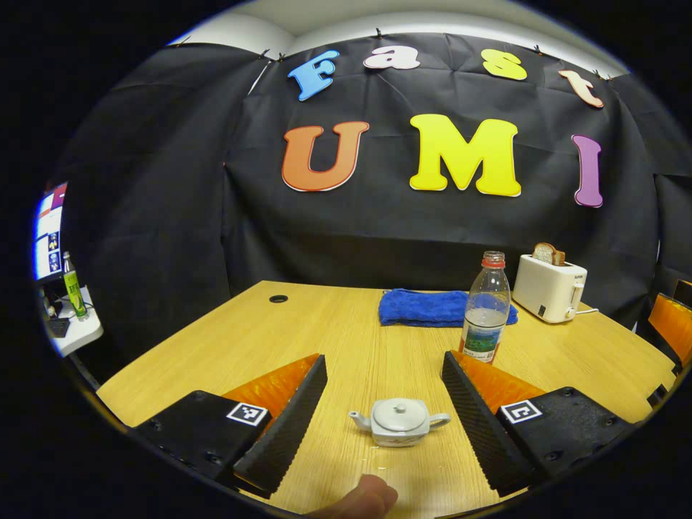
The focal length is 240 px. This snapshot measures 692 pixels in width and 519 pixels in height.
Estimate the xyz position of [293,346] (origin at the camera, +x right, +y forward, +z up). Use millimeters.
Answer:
(-103, 391, -179)

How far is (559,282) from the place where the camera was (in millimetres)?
350

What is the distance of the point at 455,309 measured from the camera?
18.46 inches

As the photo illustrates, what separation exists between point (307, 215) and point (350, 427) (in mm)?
642

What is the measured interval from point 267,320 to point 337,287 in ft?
0.911

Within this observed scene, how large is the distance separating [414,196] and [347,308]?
39.5 centimetres

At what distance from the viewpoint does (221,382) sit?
265 millimetres

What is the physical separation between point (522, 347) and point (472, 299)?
240 mm

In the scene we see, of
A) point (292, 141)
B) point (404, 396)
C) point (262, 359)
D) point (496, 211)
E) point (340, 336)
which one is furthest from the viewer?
point (292, 141)

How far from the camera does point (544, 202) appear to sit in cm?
47.5

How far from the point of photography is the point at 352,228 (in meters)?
0.672

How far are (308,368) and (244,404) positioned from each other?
56 mm

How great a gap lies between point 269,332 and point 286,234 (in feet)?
1.322

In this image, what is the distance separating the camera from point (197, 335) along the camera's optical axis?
1.249 ft

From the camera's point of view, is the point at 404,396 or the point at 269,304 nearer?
the point at 404,396

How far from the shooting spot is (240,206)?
78.8 centimetres

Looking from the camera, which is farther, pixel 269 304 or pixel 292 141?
pixel 292 141

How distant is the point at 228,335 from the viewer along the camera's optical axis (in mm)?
404

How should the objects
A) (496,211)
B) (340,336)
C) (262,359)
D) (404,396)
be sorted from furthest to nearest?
1. (496,211)
2. (340,336)
3. (262,359)
4. (404,396)

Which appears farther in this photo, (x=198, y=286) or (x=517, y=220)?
(x=198, y=286)

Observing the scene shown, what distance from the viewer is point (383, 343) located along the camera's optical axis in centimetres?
40.6

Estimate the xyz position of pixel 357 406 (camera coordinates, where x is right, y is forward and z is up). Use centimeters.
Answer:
(0.5, 24.6, -22.0)

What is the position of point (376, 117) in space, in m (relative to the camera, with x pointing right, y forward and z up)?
(0.075, 0.615, 0.529)
